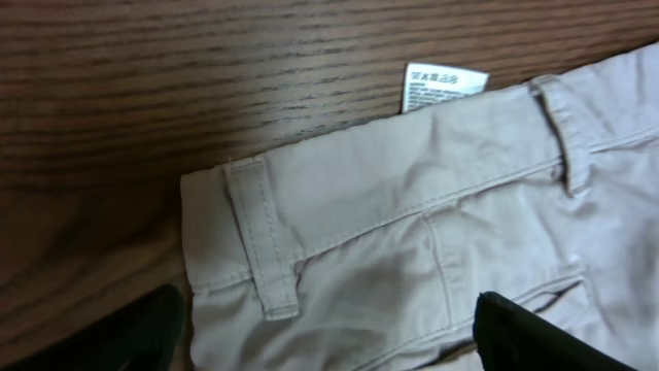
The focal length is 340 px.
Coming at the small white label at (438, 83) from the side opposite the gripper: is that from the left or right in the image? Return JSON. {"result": "right"}
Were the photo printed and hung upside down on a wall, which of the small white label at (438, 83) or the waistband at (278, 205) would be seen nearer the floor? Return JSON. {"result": "the small white label"}
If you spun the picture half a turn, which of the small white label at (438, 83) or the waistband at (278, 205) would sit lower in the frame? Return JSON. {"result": "the small white label"}
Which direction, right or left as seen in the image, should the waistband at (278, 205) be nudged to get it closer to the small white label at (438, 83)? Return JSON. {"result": "right"}
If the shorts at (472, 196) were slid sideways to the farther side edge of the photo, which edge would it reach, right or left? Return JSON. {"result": "left"}
